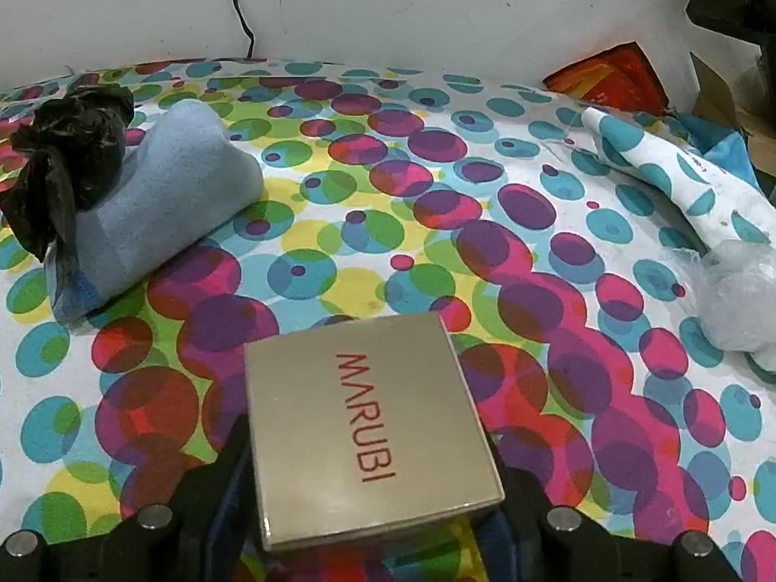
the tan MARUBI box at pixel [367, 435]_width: 4.3 centimetres
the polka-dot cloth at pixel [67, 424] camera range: 12.5 centimetres
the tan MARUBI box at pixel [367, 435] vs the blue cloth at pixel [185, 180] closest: the tan MARUBI box
